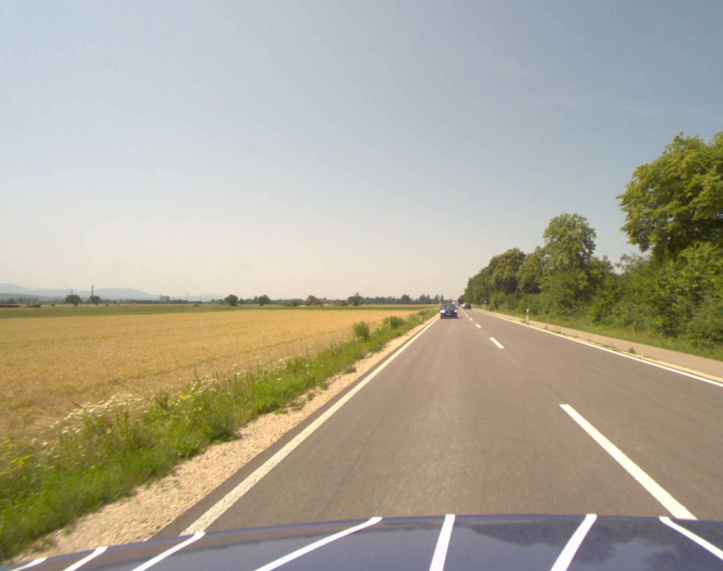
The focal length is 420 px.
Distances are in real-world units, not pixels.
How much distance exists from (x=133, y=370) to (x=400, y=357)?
24.2 feet

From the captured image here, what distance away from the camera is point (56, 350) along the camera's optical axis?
765 inches

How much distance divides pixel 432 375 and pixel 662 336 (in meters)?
14.3

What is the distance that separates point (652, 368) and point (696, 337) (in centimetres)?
669

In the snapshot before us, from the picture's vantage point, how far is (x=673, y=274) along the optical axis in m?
15.4

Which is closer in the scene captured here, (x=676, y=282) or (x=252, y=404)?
(x=252, y=404)

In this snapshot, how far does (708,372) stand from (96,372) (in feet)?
55.3

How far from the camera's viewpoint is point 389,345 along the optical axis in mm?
17917

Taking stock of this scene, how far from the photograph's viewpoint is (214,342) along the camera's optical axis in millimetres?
21539

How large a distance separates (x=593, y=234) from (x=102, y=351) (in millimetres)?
46192

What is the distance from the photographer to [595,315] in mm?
25272

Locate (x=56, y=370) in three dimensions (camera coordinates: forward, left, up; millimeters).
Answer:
(13632, 8126, -2434)

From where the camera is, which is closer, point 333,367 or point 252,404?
point 252,404

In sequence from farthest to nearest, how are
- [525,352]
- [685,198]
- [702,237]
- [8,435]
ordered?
[685,198] → [702,237] → [525,352] → [8,435]

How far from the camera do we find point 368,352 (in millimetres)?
15143

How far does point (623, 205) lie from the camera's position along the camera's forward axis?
21631 millimetres

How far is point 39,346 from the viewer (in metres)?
21.0

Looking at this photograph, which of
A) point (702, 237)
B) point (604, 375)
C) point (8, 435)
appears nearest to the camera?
point (8, 435)

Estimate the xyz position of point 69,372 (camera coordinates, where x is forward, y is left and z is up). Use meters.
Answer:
(13.43, 7.69, -2.47)

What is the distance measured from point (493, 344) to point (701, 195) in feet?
37.9

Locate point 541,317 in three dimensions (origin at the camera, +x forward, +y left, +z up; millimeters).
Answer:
(39281, -18383, -3192)

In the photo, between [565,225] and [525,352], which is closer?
[525,352]

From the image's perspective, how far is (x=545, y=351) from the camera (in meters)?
12.8
